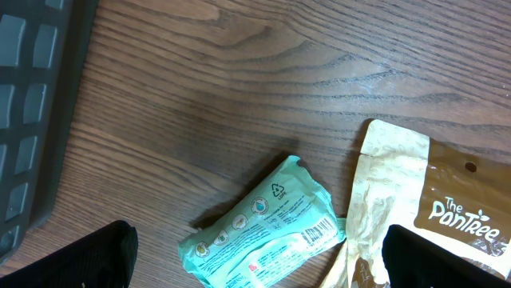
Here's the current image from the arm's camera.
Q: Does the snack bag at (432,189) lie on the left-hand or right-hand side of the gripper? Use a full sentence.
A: To line up with the snack bag at (432,189), the gripper must shift right.
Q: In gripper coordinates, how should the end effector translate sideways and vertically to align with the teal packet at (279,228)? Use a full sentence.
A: To line the gripper up with the teal packet at (279,228) in its own frame, it should move 0.7 in to the right and 2.7 in down.
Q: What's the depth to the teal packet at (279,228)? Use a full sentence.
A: The camera's distance to the teal packet at (279,228) comes out to 7.6 in.
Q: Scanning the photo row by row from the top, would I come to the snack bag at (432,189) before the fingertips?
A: Yes.
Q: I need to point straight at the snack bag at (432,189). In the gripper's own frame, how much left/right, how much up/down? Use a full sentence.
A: To line the gripper up with the snack bag at (432,189) in its own frame, it should move 4.6 in to the right and 1.2 in down.
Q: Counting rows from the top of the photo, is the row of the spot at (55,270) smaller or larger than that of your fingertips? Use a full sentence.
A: The row number is larger for the spot at (55,270).
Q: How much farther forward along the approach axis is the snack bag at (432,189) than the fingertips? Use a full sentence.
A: Counting only the direction the gripper points, the snack bag at (432,189) is ahead of the jaw tips by 2.8 in.
